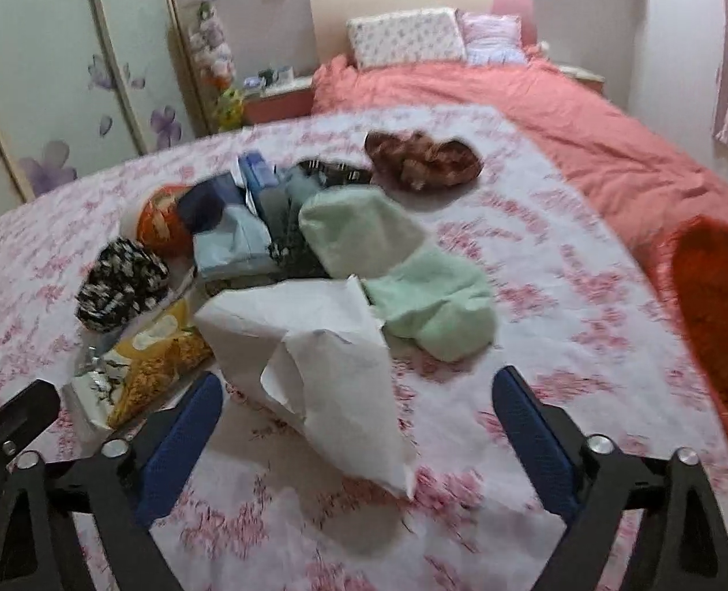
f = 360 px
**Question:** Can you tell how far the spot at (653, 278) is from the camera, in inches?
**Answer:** 7.9 inches.

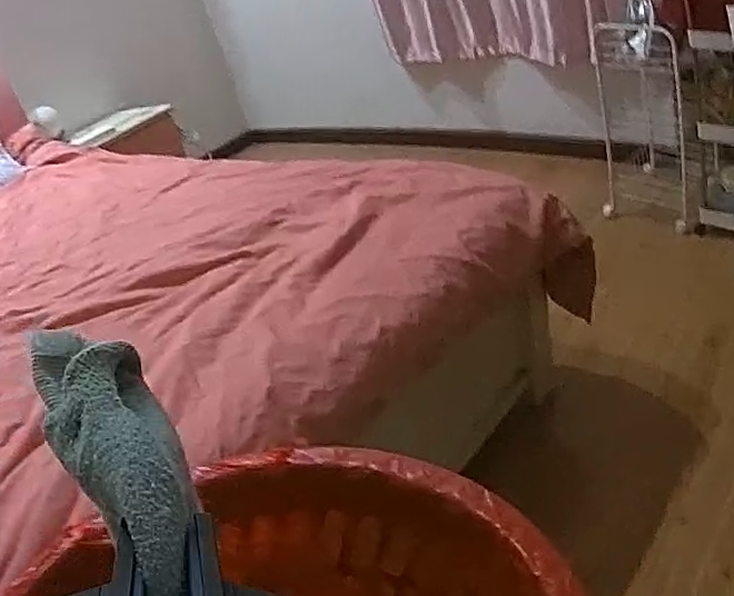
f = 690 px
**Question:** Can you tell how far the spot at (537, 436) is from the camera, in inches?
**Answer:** 49.8 inches.

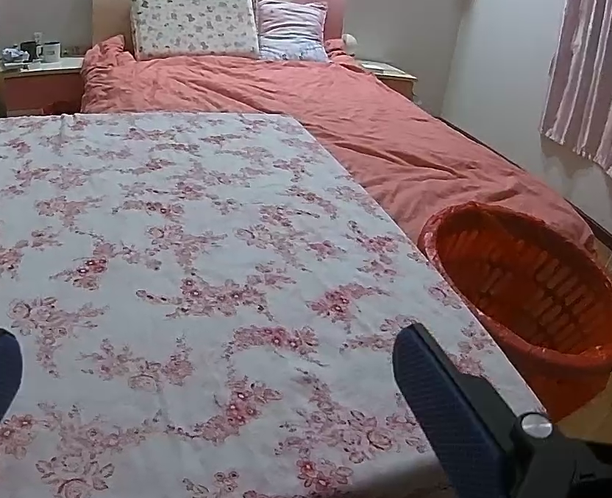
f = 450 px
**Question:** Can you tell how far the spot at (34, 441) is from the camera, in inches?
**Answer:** 7.5 inches.

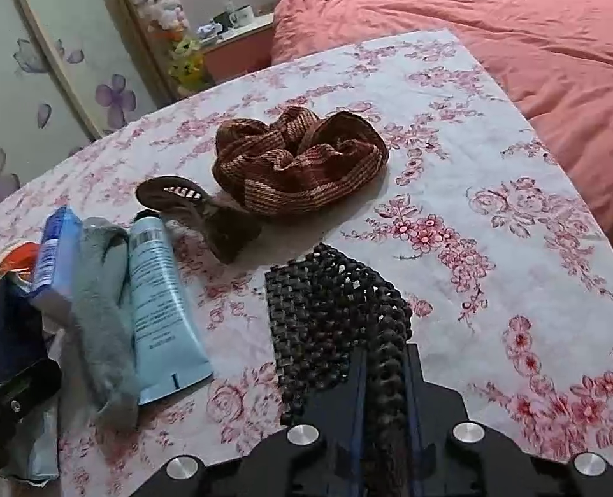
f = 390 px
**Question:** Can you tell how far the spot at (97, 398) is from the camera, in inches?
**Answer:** 5.5 inches.

